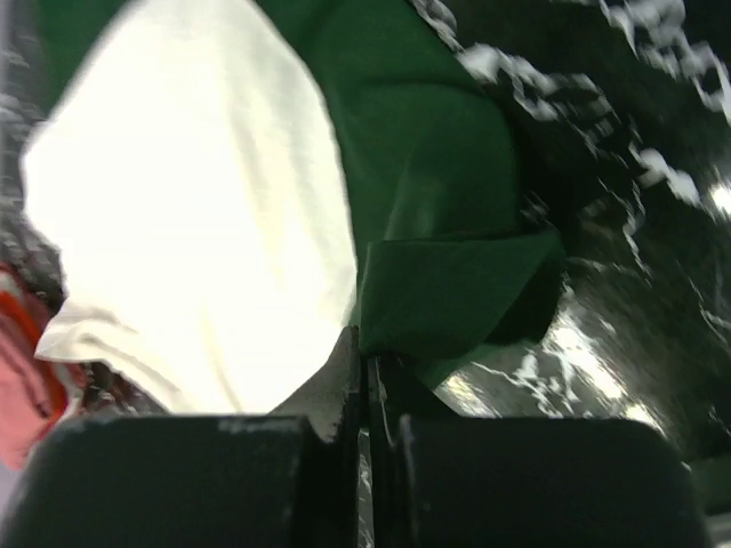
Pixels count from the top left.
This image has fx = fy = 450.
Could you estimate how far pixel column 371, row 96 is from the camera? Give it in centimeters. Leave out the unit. 26
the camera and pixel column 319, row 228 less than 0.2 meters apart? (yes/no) no
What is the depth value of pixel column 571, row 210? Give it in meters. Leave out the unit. 0.23
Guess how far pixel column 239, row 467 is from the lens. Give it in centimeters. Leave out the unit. 3
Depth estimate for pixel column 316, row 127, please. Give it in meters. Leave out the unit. 0.29
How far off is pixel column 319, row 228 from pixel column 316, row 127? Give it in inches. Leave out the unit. 3
